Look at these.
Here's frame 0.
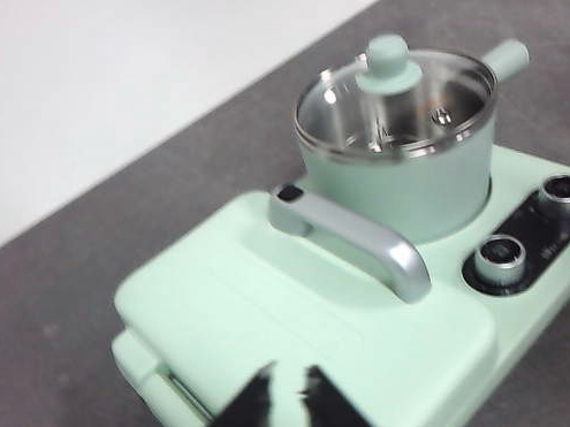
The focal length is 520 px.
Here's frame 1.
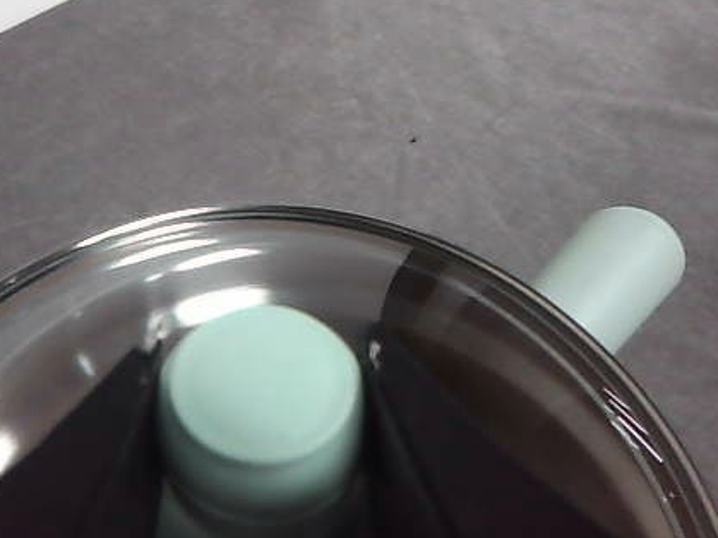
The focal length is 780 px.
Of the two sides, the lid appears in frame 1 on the left.
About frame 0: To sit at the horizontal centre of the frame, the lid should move left.
